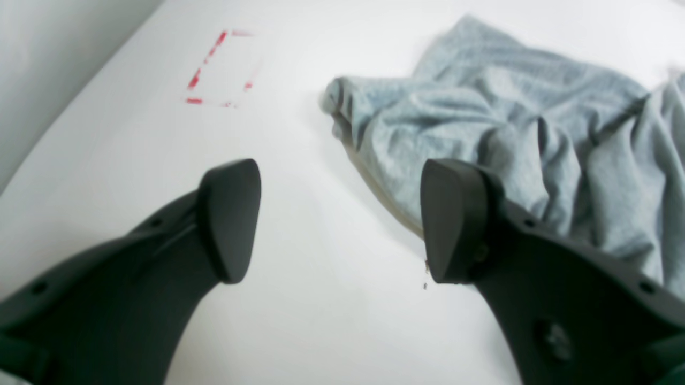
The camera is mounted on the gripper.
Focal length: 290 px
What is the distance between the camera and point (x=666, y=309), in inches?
Estimated at 1.8 in.
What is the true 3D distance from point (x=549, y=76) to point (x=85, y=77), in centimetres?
It comes to 63.1 cm.
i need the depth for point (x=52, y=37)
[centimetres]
I'd say 39.8 cm.
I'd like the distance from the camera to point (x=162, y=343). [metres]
Point (x=162, y=343) sits about 0.068 m away.
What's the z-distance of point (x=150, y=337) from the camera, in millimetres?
65 mm, roughly.
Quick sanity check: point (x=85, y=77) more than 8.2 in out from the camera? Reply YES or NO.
YES
